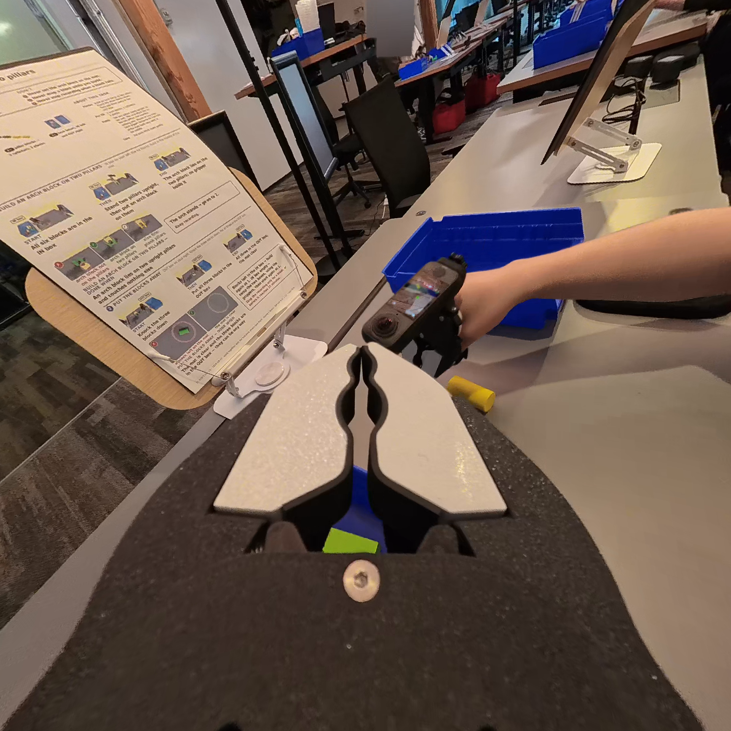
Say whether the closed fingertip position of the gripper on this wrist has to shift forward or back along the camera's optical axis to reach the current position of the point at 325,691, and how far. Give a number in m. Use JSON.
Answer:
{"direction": "back", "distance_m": 0.105}

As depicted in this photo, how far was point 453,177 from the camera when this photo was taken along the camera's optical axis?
3.733ft

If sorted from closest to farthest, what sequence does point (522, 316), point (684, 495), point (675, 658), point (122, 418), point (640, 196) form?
point (675, 658) → point (684, 495) → point (522, 316) → point (640, 196) → point (122, 418)

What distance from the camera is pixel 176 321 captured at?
41.4cm

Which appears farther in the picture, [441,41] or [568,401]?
[441,41]

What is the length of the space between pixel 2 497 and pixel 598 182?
3256 mm

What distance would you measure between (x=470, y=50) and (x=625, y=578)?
507.1cm

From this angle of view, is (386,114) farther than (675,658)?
Yes

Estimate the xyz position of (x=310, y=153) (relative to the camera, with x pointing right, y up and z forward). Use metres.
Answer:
(-0.164, 0.637, 0.923)

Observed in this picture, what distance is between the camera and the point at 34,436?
7.288 ft

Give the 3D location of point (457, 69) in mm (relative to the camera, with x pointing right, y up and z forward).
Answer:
(1084, 3494, 3615)

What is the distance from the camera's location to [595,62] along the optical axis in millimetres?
584

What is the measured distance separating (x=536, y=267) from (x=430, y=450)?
329 millimetres

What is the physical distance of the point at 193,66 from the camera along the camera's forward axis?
3.895 meters

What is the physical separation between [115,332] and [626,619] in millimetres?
481

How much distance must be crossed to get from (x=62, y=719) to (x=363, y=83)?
375.7cm

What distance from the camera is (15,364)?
3428mm

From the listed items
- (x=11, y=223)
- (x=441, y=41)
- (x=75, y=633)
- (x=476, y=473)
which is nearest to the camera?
(x=75, y=633)

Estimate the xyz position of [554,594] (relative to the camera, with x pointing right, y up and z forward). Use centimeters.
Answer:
(3.2, -3.9, 5.2)

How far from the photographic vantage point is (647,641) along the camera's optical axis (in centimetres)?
24.9

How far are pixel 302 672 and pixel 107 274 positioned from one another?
47.3 cm

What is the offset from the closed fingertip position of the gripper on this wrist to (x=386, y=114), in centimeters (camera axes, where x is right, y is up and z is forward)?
(9.5, 112.6, 124.2)

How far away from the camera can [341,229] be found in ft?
3.930

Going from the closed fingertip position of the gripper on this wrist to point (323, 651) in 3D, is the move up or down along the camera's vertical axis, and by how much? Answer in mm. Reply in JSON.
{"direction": "down", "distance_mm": 47}

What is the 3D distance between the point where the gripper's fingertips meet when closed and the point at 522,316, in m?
0.432

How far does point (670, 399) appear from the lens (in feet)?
1.202
